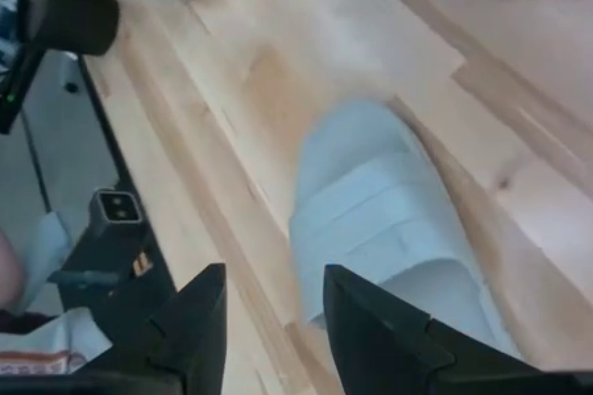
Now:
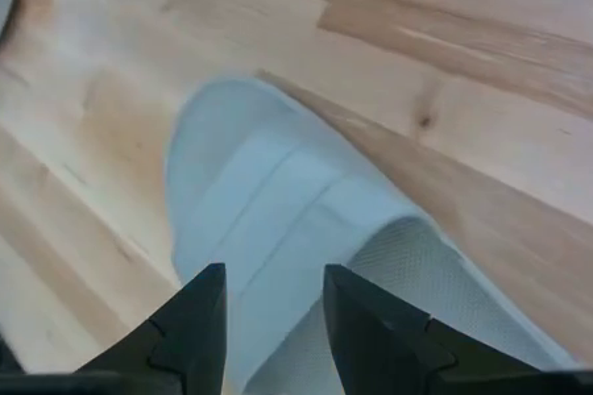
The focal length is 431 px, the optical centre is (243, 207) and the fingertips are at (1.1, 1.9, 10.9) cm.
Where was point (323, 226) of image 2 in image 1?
[393, 242]
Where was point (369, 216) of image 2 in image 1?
[424, 251]
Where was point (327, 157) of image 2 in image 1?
[413, 196]
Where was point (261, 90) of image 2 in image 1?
[388, 121]
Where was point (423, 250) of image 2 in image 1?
[456, 283]
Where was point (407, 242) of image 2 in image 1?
[445, 275]
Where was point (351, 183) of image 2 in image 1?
[423, 224]
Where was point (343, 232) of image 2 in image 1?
[402, 255]
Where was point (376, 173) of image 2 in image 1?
[450, 214]
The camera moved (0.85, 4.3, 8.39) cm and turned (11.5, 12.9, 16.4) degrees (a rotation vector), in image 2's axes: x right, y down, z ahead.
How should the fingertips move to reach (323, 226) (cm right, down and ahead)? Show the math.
In image 1: (393, 242)
Lens distortion: small
Without the rotation = (393, 242) rotated by (-11.5, -12.9, -16.4) degrees = (310, 297)
Parallax in y = 297 - 226 = 71 px
Pixels from centre = 297 - 207 = 90 px
Depth = (focal length · move down - pixels from centre · move ahead) / parallax = (431 · 4.3 - 90 · 8.39) / 71 = (1853.3 - 755.1) / 71 = 1098.2 / 71 = 15.5 cm
Right of the camera = (x - centre x) · depth / focal length = (323 - 243) · 15.5 / 431 = 2.9 cm
Down from the camera = (y - centre y) · depth / focal length = (226 - 207) · 15.5 / 431 = 0.7 cm
Offset = (right, down, depth) - fingertips = (2.9, 0.7, 15.5) - (1.1, 1.9, 10.9) = (1.8, -1.2, 4.6) cm
Is that point where the fingertips would close? no
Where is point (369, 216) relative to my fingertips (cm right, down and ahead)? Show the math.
In image 1: (424, 251)
Lens distortion: small
Without the rotation = (424, 251) rotated by (-11.5, -12.9, -16.4) degrees = (339, 296)
Parallax in y = 296 - 216 = 80 px
Pixels from centre = 296 - 207 = 89 px
Depth = (focal length · move down - pixels from centre · move ahead) / parallax = (431 · 4.3 - 89 · 8.39) / 80 = (1853.3 - 746.71) / 80 = 1106.59 / 80 = 13.8 cm
Right of the camera = (x - centre x) · depth / focal length = (369 - 243) · 13.8 / 431 = 4.0 cm
Down from the camera = (y - centre y) · depth / focal length = (216 - 207) · 13.8 / 431 = 0.3 cm
Offset = (right, down, depth) - fingertips = (4.0, 0.3, 13.8) - (1.1, 1.9, 10.9) = (2.9, -1.6, 2.9) cm
Is that point where the fingertips would close? no
